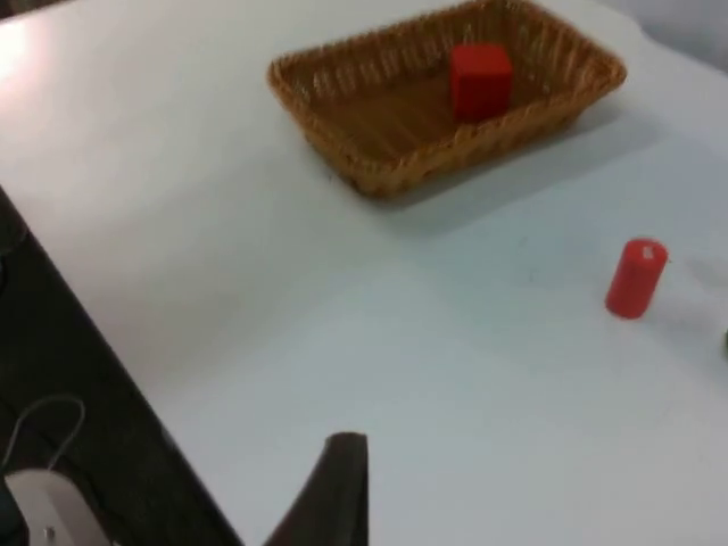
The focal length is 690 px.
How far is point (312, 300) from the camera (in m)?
0.52
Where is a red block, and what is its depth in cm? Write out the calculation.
Position in the image: (481, 68)
Endpoints: (451, 83), (511, 83)
Span in the image = 511 - 451 = 60 px
True span: about 5.3 cm
Depth = focal length * true span / span in the image = 690 * 5.3 / 60 = 61.0 cm
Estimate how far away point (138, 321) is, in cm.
51.2
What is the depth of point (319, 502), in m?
0.09
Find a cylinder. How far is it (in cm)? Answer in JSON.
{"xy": [643, 261], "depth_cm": 46.6}
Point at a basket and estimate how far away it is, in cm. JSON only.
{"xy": [365, 96], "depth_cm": 68.2}
